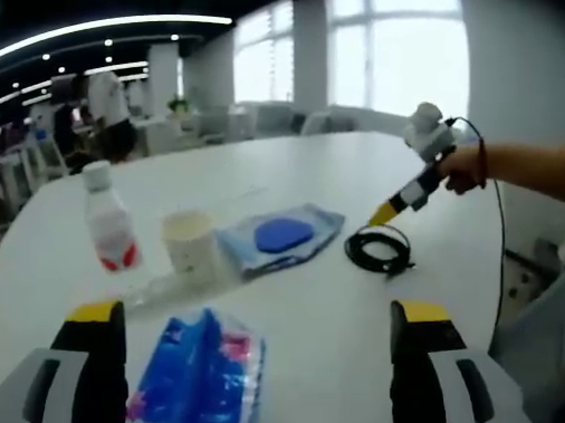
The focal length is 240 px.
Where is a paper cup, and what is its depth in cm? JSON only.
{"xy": [188, 237], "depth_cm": 26.4}
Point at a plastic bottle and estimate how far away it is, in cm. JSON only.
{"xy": [108, 220], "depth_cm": 20.4}
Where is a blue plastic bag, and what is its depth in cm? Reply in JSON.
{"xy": [195, 400], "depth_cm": 12.9}
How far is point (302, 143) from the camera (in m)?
1.168
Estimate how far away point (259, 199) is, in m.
0.542
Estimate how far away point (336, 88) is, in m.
2.528
